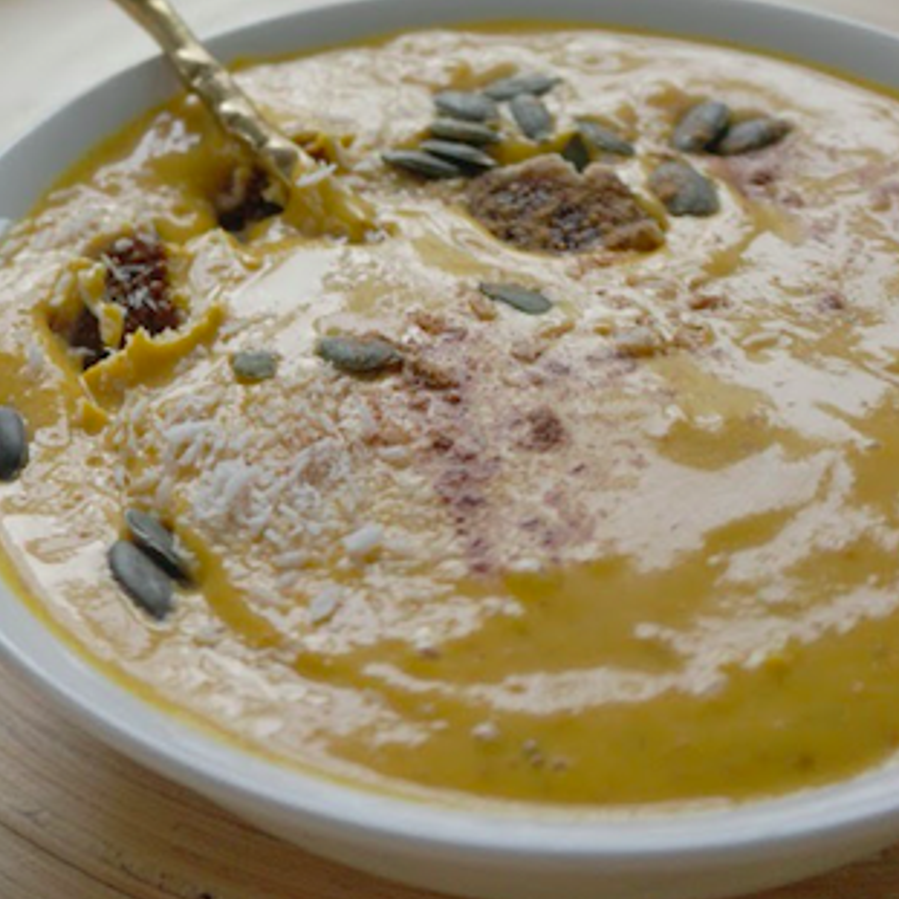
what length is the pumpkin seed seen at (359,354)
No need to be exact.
1 centimeter.
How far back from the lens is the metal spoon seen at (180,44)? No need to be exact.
42 centimeters.
